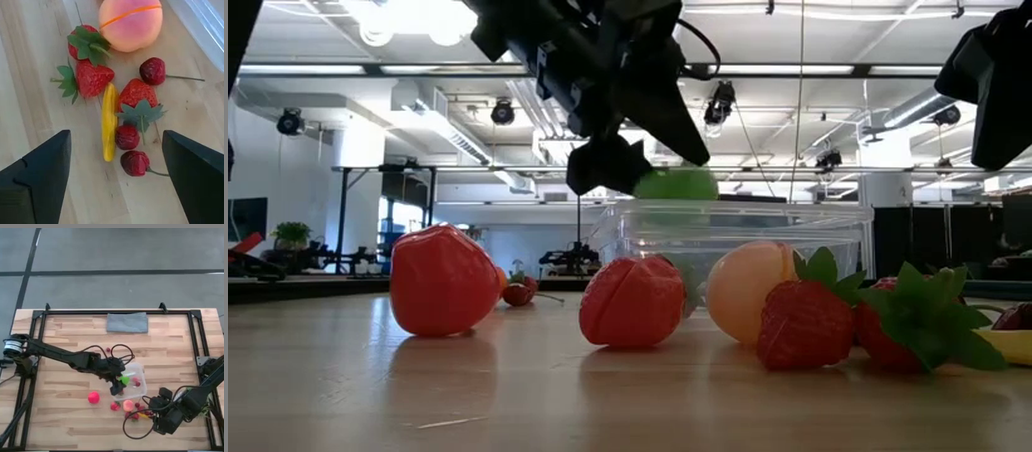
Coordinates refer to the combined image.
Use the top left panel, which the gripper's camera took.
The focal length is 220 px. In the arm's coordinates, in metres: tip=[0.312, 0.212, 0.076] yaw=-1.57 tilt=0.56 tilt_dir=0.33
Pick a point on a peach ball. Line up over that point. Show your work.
Peach ball: at (130, 17)
Where the gripper would land: (132, 139)
Error right in the image ≈ 0.003 m
Error up in the image ≈ 0.089 m
Image right, in the arm's axes = (cos(yaw), sin(yaw)) = (cos(-1.57), sin(-1.57)) = (0.001, -1.000)
Image up, in the arm's axes = (-sin(yaw), cos(yaw)) = (1.000, 0.001)
Move = error right * image right + error up * image up = 0.003 * (0.001, -1.000) + 0.089 * (1.000, 0.001) = (0.089, -0.003) m
Target = tip + move = (0.312, 0.212) + (0.089, -0.003) = (0.401, 0.209) m
Length of the move = sqrt(0.089^2 + (-0.003)^2) = 0.089 m
Lined up before moving (within 0.02 m)? 0.089 >= 0.02, so no
